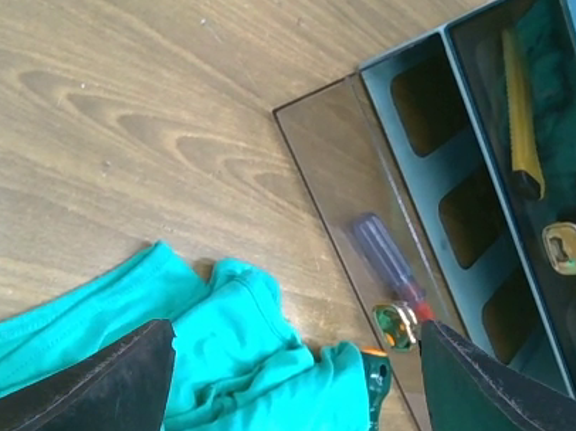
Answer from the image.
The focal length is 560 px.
closer: the surface at (366, 162) or the surface at (40, 126) = the surface at (40, 126)
dist the surface at (294, 60) to the surface at (422, 411) = 11.4 in
the surface at (406, 68) z-depth = 18.0 in
straight-line distance the surface at (376, 418) to the surface at (366, 162) = 7.4 in
